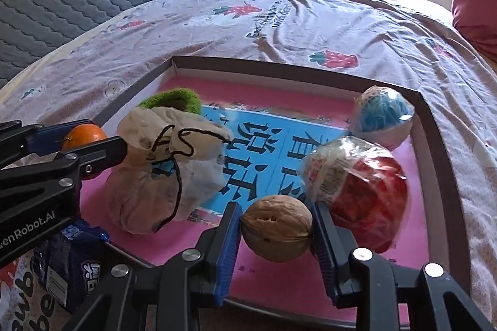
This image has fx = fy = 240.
Query: Sweeping the gripper from the image's left edge toward its right edge, which object does it meet first, the walnut at <276, 231> or the red wrapped ball at <363, 190>?
Result: the walnut
Query: Drawing a vertical divider line midway between the red wrapped ball at <363, 190> and the walnut at <276, 231>, which side of it is the walnut at <276, 231> on, right or left?
Result: left
